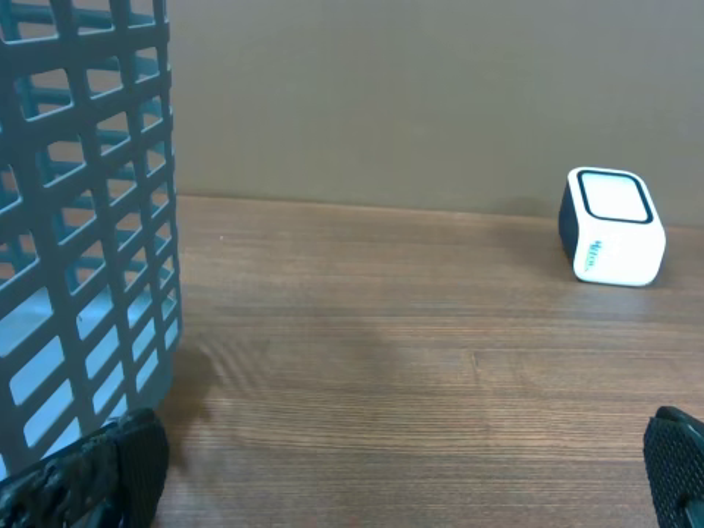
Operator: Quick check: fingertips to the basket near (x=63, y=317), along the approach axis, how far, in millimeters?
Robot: I'd say 83 millimeters.
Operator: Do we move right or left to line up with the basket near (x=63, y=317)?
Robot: Confirmed: left.
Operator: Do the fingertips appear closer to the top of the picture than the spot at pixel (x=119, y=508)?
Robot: Yes.
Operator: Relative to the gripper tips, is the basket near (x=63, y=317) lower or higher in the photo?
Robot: The basket near (x=63, y=317) is higher in the photo.
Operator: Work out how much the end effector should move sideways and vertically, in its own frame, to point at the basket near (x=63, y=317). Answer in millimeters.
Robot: Shift 134 millimeters left and 26 millimeters down.
